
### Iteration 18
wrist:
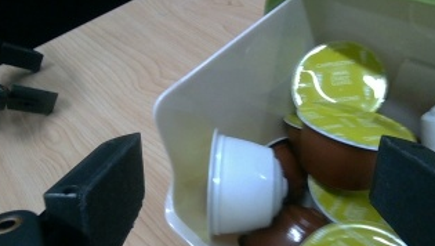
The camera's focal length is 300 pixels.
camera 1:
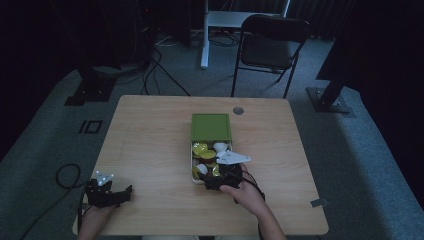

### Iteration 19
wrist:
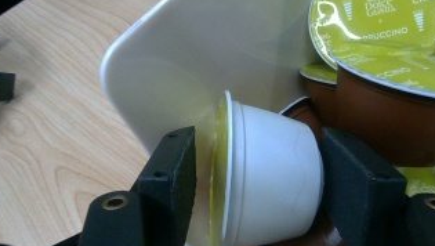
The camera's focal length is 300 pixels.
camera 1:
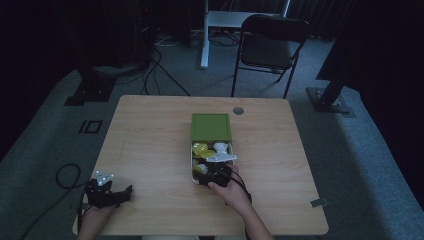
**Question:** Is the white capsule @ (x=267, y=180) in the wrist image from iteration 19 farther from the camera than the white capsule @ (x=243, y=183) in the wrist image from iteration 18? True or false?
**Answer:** False.

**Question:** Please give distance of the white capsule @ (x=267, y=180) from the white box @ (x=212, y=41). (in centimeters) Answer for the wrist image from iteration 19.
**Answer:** 5.0 centimeters.

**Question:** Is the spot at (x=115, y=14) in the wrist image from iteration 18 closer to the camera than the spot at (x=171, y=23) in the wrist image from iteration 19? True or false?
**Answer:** False.

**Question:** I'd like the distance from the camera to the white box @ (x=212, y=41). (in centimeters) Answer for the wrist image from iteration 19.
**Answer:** 10.1 centimeters.

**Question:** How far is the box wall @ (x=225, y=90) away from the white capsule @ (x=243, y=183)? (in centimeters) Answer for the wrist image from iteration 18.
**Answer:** 5.0 centimeters.

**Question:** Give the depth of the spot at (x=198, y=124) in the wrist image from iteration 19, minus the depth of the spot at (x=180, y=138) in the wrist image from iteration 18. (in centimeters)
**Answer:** -5.0 centimeters.

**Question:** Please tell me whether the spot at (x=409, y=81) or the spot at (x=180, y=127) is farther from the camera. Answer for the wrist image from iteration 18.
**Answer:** The spot at (x=409, y=81).

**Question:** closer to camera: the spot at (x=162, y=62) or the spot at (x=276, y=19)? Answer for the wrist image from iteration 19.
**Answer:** The spot at (x=162, y=62).

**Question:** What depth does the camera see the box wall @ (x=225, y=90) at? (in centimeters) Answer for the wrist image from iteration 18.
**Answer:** 15.4 centimeters.

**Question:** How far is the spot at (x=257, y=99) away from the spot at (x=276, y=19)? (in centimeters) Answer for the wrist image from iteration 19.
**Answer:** 3.4 centimeters.

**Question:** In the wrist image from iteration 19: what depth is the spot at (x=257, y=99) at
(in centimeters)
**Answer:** 13.3 centimeters.

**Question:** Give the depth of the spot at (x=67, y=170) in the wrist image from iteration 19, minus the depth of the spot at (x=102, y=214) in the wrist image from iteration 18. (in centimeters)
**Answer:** 13.3 centimeters.

